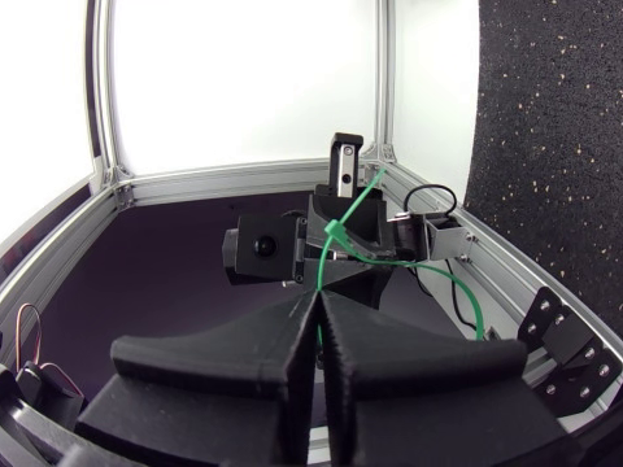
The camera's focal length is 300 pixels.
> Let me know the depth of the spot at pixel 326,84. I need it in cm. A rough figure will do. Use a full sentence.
Relative to the camera, the spot at pixel 326,84 sits at a depth of 70 cm.
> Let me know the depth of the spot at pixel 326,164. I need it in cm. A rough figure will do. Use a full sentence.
Relative to the camera, the spot at pixel 326,164 sits at a depth of 76 cm.
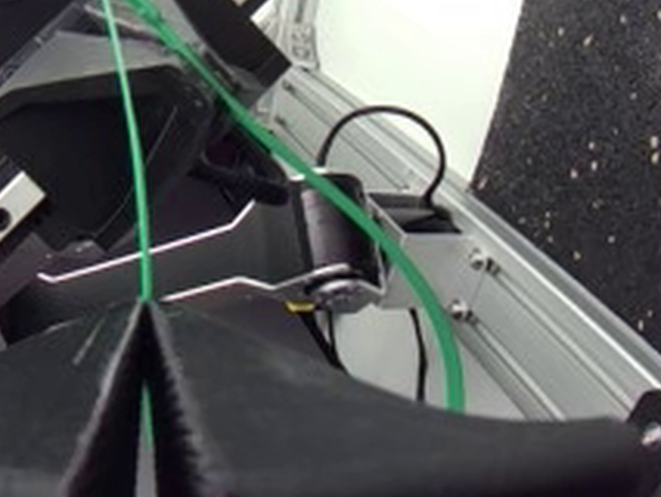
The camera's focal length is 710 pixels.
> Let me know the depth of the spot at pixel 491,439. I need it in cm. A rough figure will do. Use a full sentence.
Relative to the camera, the spot at pixel 491,439 sits at a depth of 5 cm.
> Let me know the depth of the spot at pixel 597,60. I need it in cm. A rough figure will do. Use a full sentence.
Relative to the camera, the spot at pixel 597,60 sits at a depth of 40 cm.
